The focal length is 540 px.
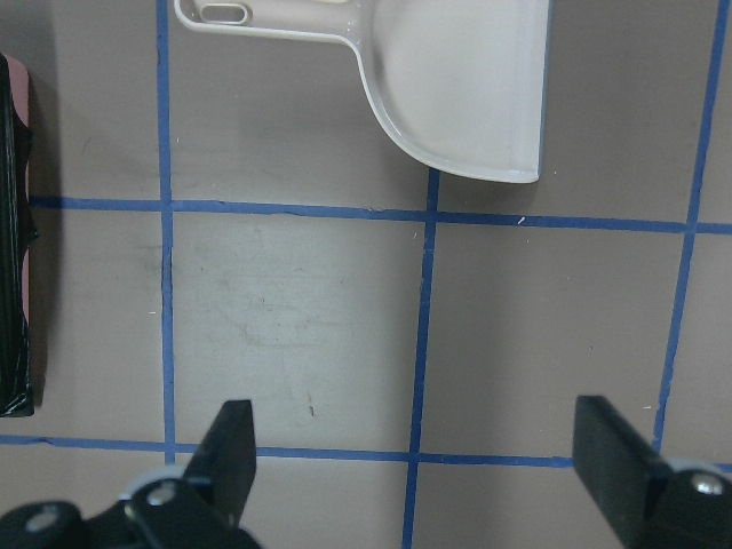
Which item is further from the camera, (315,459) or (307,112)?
(315,459)

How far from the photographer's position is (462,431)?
20.56 inches

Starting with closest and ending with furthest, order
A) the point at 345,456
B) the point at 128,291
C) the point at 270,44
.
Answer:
the point at 270,44, the point at 128,291, the point at 345,456

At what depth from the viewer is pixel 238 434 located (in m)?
0.127

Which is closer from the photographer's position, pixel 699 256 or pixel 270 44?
pixel 270 44

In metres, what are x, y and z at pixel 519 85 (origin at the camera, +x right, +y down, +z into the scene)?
(0.125, -0.163, 0.464)

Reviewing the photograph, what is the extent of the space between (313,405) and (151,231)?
221mm

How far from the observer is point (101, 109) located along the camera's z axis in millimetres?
463

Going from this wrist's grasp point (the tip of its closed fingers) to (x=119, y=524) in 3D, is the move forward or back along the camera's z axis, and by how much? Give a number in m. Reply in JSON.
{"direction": "back", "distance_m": 0.065}

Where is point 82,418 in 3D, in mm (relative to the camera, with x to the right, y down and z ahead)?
(-281, 140, 514)

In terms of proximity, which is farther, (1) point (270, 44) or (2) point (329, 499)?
(2) point (329, 499)

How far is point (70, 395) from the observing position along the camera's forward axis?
1.672 ft

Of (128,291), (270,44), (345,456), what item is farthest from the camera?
(345,456)

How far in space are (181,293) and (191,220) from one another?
2.71 inches

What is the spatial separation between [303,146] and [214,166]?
0.081 m

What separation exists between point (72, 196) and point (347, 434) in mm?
334

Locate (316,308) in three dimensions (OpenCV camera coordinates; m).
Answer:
(-0.055, 0.033, 0.498)

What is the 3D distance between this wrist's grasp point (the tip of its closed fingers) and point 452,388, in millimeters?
368

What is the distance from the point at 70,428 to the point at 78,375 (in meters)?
0.055

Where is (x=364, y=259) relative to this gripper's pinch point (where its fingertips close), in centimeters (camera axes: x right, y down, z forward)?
(-2.1, -5.1, 33.1)

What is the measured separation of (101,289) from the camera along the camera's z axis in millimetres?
492

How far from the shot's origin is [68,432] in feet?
1.695

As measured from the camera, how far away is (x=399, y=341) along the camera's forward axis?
0.505m

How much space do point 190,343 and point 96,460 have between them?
0.508ft

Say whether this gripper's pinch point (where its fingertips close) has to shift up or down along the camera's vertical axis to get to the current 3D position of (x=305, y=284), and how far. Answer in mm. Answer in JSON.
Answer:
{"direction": "up", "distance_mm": 28}

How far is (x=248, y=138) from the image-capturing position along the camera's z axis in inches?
18.51

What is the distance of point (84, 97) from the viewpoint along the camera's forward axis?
0.462 m
